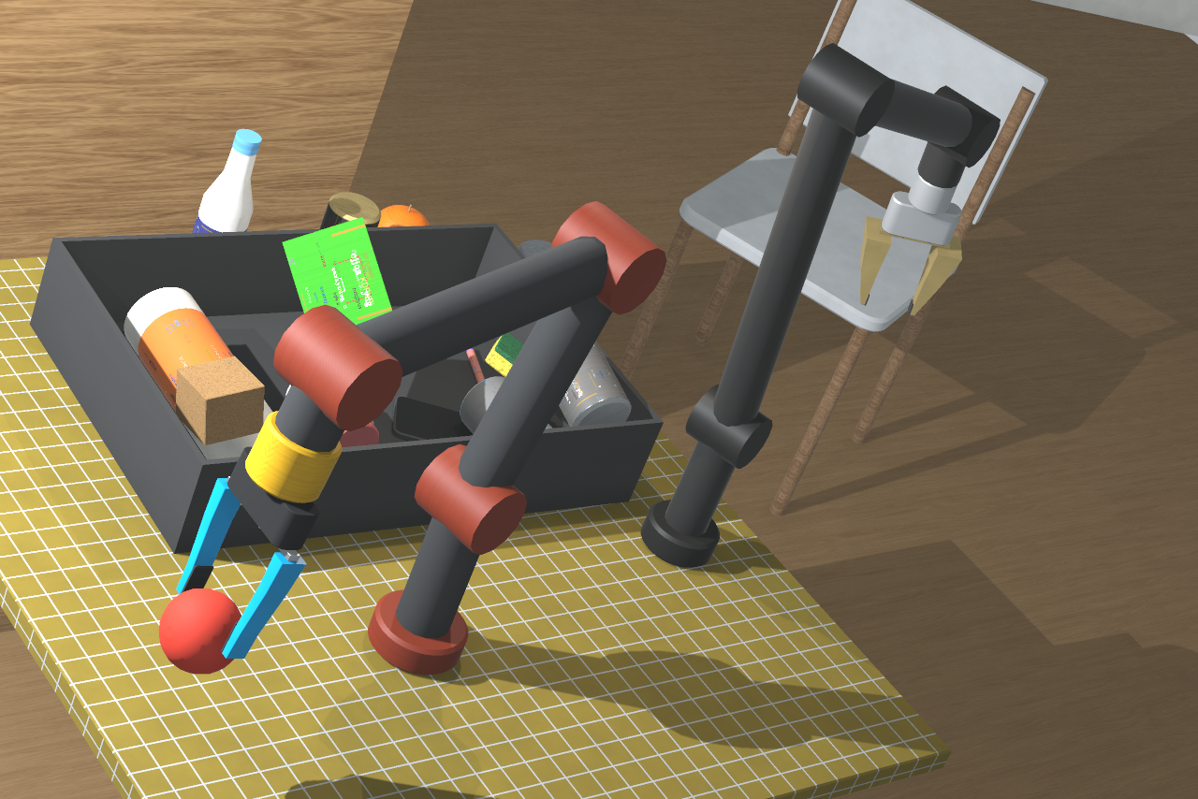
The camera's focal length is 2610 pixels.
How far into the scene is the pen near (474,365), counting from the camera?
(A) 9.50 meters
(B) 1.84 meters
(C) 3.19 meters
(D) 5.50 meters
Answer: C
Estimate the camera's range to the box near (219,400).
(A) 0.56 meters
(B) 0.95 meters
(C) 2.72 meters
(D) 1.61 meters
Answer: C
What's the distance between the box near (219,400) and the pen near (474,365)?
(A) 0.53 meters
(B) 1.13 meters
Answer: A
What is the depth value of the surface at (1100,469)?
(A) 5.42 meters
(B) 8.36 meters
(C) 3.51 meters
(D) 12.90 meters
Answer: A
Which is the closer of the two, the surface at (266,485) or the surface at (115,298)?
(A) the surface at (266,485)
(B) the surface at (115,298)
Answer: A
